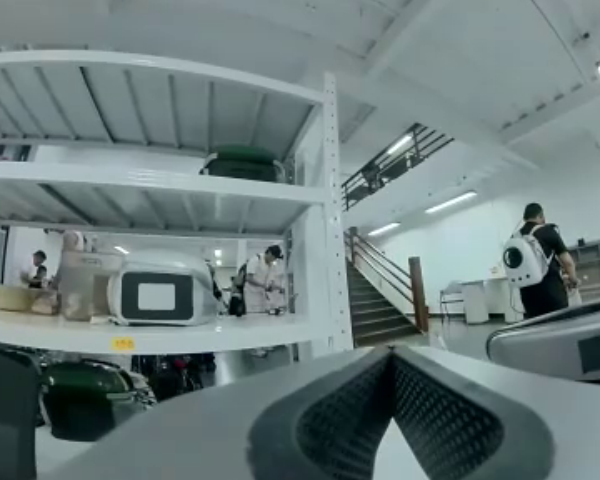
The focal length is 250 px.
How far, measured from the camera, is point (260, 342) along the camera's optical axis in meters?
0.672

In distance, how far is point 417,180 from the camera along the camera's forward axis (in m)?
3.923

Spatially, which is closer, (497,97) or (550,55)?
(550,55)

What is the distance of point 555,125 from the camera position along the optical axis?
1825mm

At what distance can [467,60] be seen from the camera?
4.792 ft

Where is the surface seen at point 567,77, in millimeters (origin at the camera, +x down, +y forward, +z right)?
(-1594, 1183, 2365)

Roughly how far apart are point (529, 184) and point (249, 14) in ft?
13.290

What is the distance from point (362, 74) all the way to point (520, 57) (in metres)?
1.403

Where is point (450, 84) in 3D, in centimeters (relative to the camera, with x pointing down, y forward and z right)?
(-144.8, 174.3, 127.0)

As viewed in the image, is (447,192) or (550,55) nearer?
(550,55)

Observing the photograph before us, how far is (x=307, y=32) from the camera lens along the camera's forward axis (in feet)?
4.978

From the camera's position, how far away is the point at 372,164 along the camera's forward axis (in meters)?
5.125

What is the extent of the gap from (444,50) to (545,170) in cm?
267.6

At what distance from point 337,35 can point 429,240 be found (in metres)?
3.982

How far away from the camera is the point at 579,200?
1958mm

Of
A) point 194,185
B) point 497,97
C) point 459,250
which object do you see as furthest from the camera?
point 459,250

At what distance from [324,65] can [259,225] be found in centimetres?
125.1

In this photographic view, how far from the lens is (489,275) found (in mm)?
3243

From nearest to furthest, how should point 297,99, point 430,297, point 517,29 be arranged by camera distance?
point 297,99
point 517,29
point 430,297

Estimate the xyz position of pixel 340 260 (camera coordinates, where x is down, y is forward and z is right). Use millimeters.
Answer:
(66, 787, 125)

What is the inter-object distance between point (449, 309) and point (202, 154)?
4493mm

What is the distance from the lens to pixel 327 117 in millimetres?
887

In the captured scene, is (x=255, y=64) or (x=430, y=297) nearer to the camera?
(x=255, y=64)
